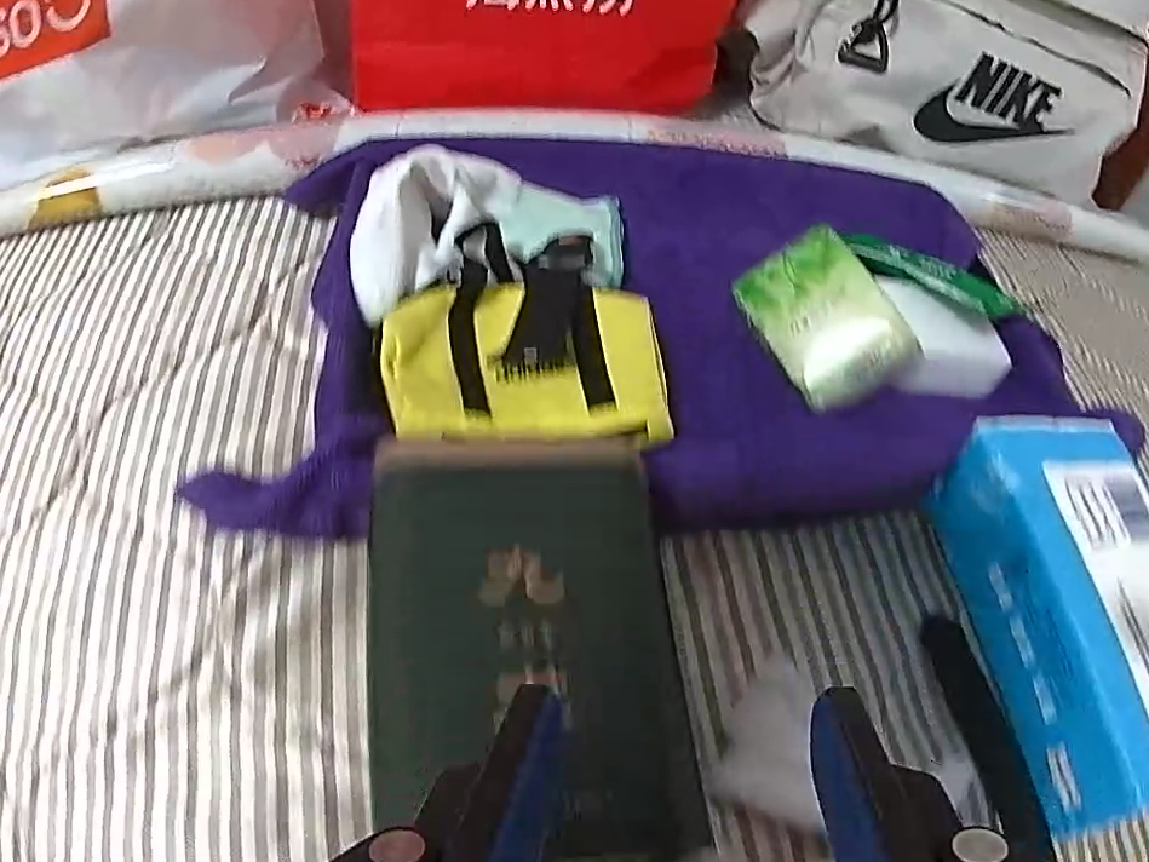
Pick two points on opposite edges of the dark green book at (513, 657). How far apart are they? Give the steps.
True span ≈ 7.6 cm
Edge pixels: (367, 663), (674, 652)
Apparent span = √((674 - 367)² + (663 - 652)²) = 307 px
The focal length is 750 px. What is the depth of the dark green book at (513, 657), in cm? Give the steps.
Depth = focal length · true span / apparent span = 750 · 7.6 / 307 = 18.6 cm
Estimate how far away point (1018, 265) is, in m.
0.467
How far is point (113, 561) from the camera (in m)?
0.210
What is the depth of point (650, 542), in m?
0.200
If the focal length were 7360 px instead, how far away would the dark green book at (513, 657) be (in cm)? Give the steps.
Depth = focal length · true span / apparent span = 7360 · 7.6 / 307 = 182.2 cm
